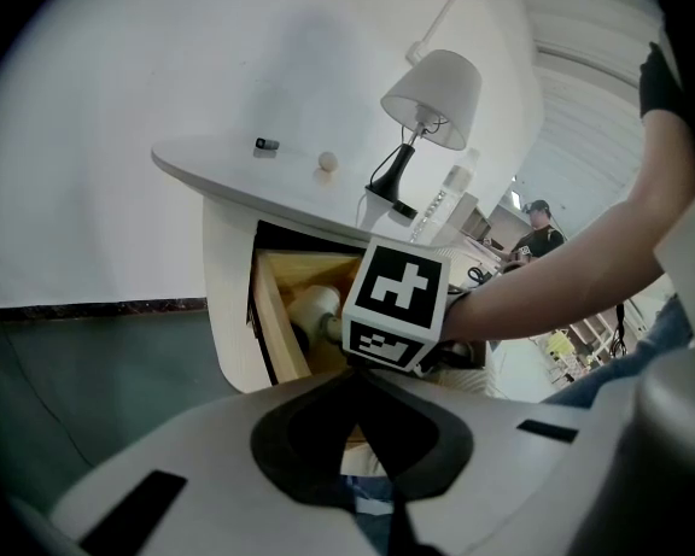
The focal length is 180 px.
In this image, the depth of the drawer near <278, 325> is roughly 202 mm.
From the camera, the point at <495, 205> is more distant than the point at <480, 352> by 1536 mm.
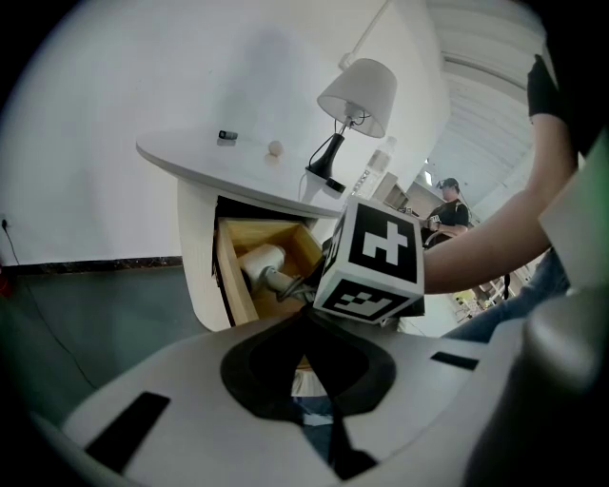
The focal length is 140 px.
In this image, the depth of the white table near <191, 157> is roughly 121 mm.
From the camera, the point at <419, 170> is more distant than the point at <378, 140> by 780 mm.
